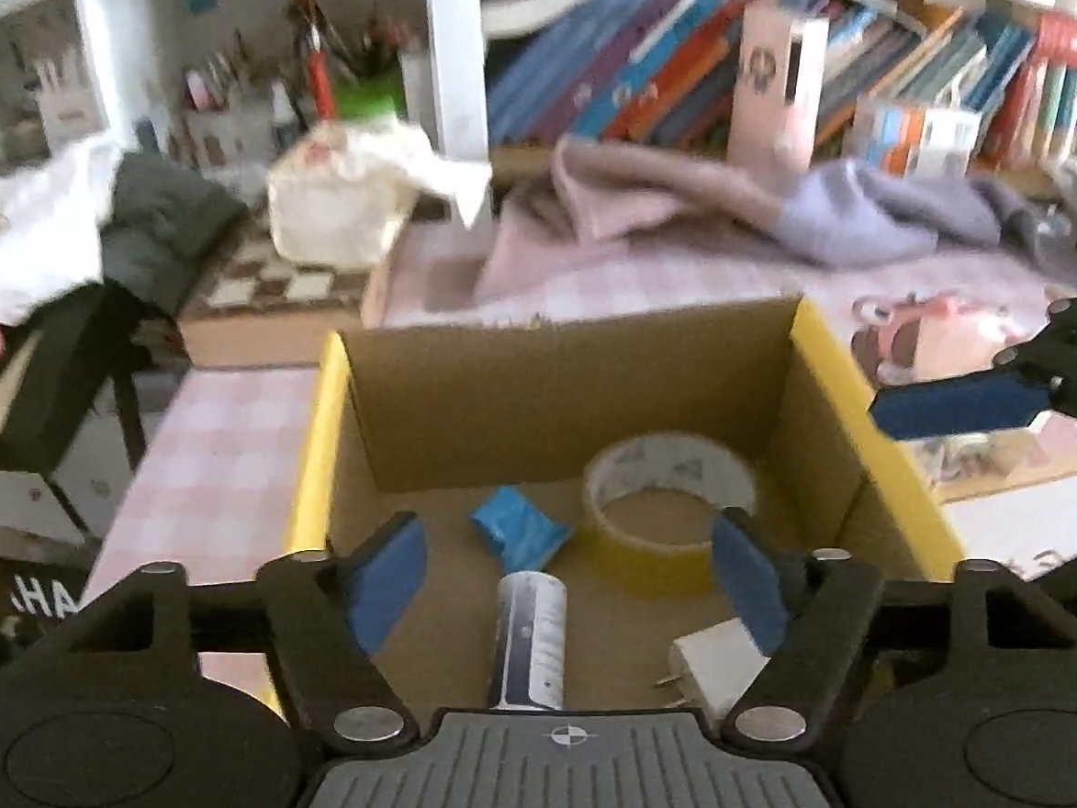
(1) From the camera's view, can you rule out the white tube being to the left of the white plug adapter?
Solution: no
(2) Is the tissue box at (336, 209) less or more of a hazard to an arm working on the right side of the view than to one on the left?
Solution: less
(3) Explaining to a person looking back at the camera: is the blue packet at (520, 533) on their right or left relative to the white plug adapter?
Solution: right
